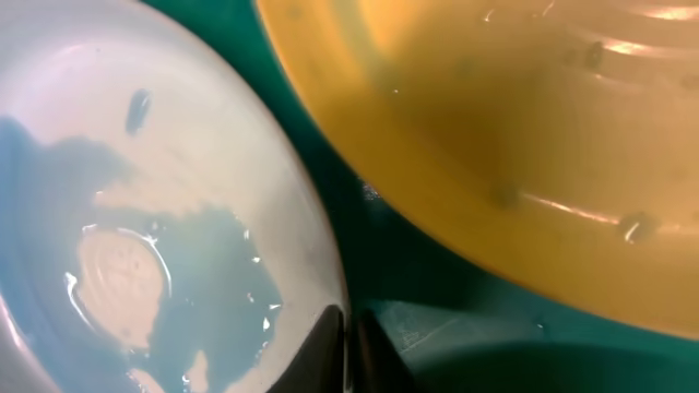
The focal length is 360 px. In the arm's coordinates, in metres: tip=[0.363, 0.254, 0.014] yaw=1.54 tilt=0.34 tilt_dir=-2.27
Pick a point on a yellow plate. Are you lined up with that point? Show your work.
Yellow plate: at (506, 108)
Spot straight below the gripper: (357, 301)
Error right in the image ≈ 0.035 m
Error up in the image ≈ 0.056 m
Image right, in the arm's axes = (cos(yaw), sin(yaw)) = (cos(1.54), sin(1.54)) = (0.031, 1.000)
Image up, in the arm's axes = (-sin(yaw), cos(yaw)) = (-1.000, 0.031)
Move = error right × image right + error up × image up = 0.035 × (0.031, 1.000) + 0.056 × (-1.000, 0.031) = (-0.055, 0.037) m
Goal = tip + move = (0.363, 0.254) + (-0.055, 0.037) = (0.308, 0.291) m
Distance to move = √((-0.055)² + 0.037²) = 0.066 m
Lined up (within 0.02 m)? 0.066 ≥ 0.02, so no
